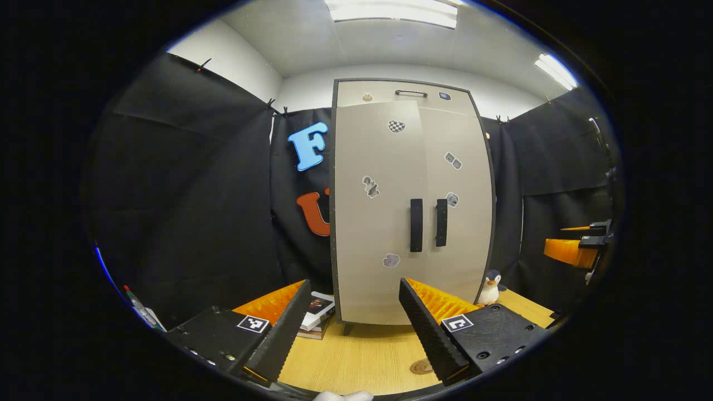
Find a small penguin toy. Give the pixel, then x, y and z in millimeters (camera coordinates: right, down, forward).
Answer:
(491, 287), at (590, 429, 561)

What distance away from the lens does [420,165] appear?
0.443m

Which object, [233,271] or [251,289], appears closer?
[233,271]

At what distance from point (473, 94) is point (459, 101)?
1.413m

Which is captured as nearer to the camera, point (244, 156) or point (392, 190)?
point (392, 190)

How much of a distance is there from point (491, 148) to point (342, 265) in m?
1.322

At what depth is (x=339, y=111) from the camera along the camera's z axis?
1.553 feet

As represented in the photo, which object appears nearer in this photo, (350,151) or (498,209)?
(350,151)

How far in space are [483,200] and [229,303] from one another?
1.177 m

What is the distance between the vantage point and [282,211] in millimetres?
1069

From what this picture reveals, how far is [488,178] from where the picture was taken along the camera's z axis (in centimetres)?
45.0

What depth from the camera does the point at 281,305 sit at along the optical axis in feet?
0.301

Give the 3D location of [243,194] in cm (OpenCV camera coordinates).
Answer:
(-59.4, -5.4, 77.6)

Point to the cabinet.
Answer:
[412,206]

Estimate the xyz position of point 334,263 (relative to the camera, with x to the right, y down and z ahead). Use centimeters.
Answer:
(-7.3, 19.1, 48.6)

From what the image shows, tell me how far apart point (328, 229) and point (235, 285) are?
690 millimetres

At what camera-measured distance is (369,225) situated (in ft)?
1.529

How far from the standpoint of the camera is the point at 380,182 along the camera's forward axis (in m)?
0.459

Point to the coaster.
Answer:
(421, 366)

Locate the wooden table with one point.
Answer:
[367,356]

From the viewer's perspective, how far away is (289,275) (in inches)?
43.83
